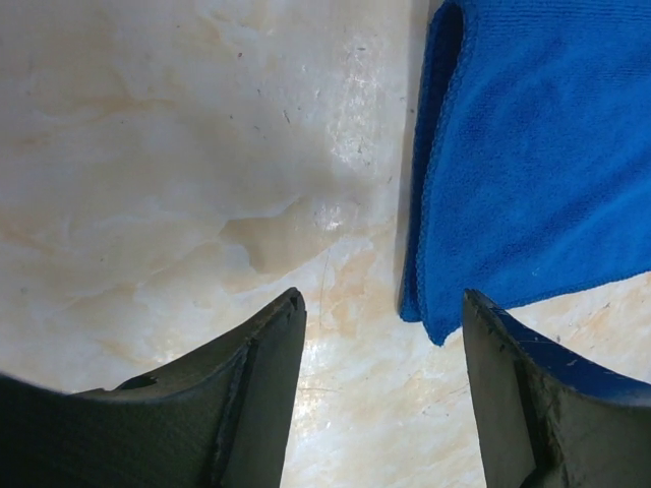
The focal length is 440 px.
what depth is the blue towel seen at (606, 142) at
Give it in centimeters. Roughly is fine. Answer in JSON.
=> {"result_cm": 20}
Sideways, where's the blue towel seen at (606, 142) compared to the fingertips? Give it in centimeters. Roughly is fine. Answer in JSON. Use signs: + is right.
=> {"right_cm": 10}
